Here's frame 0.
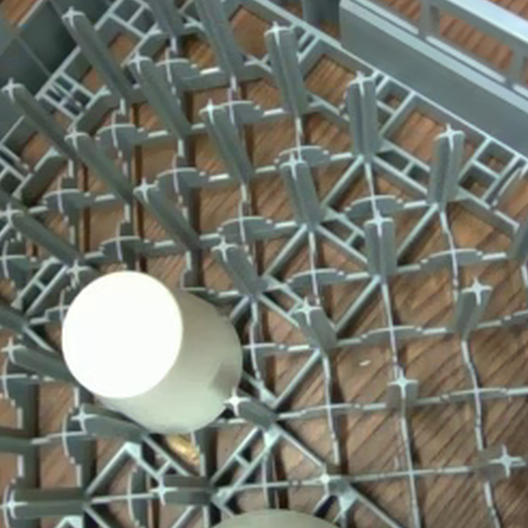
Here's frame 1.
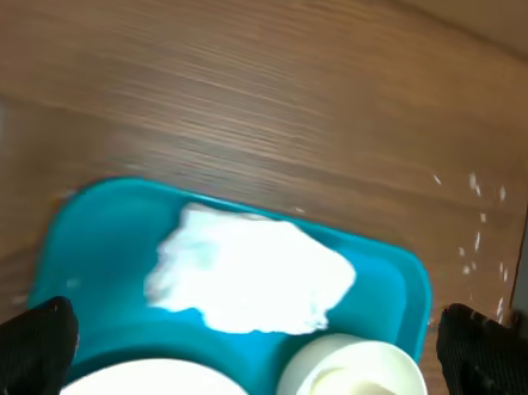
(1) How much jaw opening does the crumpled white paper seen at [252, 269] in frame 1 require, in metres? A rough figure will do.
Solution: roughly 0.09 m
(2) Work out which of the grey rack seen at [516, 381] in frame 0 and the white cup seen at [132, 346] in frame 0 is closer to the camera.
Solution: Going with the white cup.
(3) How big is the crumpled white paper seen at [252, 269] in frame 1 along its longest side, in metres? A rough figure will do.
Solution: I'd guess 0.13 m.
